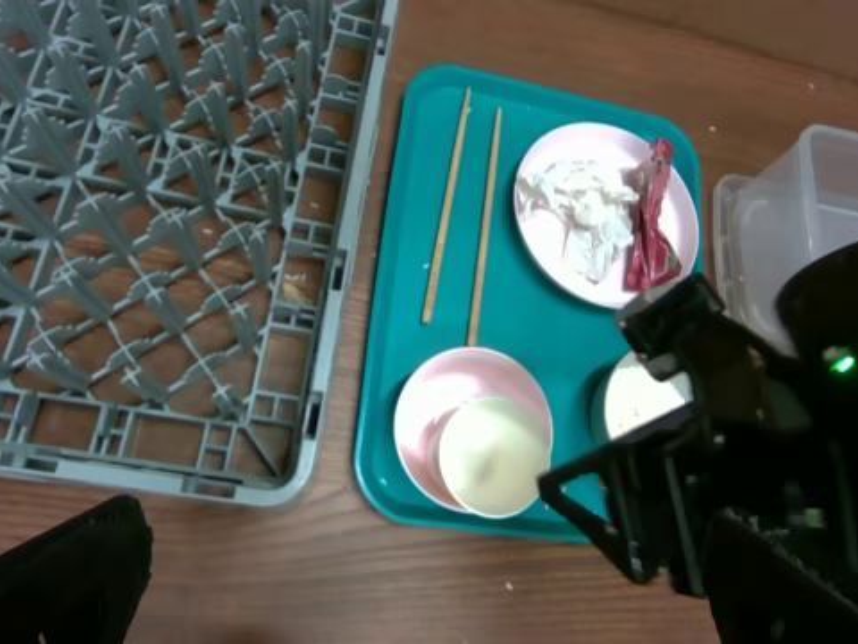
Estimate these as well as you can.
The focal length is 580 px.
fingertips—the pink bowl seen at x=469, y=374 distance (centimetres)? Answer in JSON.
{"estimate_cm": 34.5}

